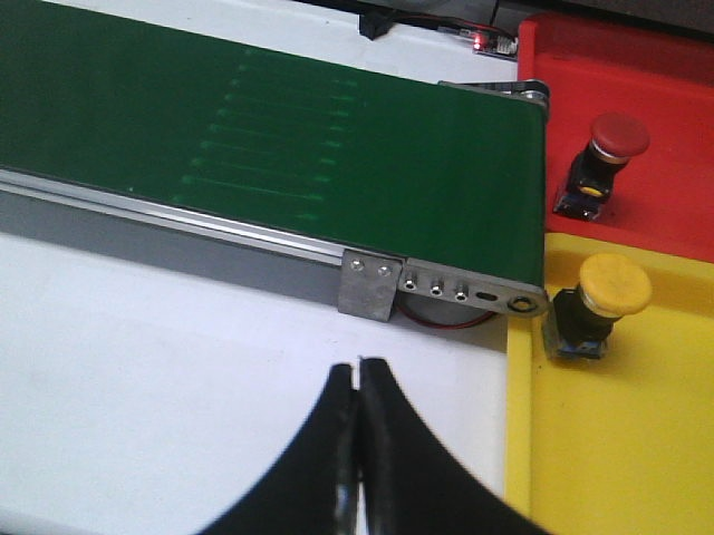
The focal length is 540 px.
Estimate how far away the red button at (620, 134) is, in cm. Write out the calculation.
True size ≈ 3.6 cm
Opposite edges: (591, 134), (648, 134)
Apparent size = 648 - 591 = 57 px
Distance = focal length · true size / apparent size = 540 · 3.6 / 57 = 34.1 cm
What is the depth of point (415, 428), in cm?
8.6
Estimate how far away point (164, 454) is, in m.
0.300
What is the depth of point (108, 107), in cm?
34.6
